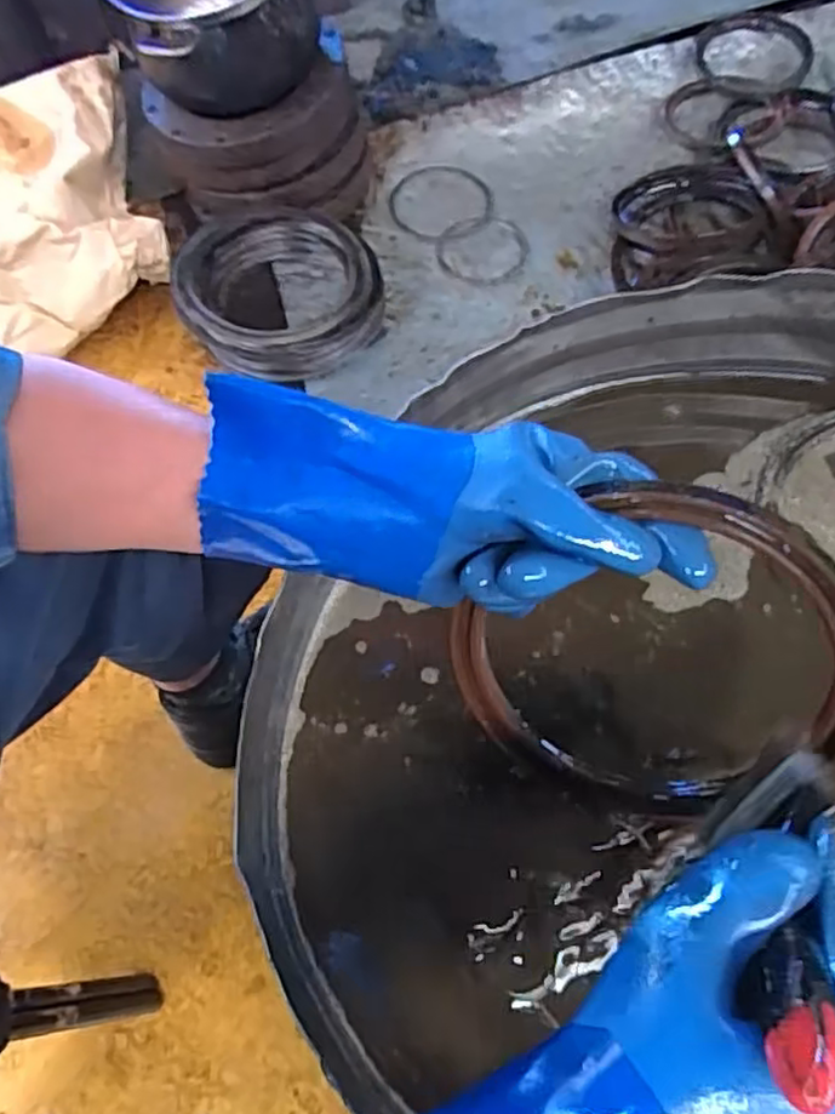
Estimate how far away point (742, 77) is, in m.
1.017
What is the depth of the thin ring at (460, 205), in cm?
99.4
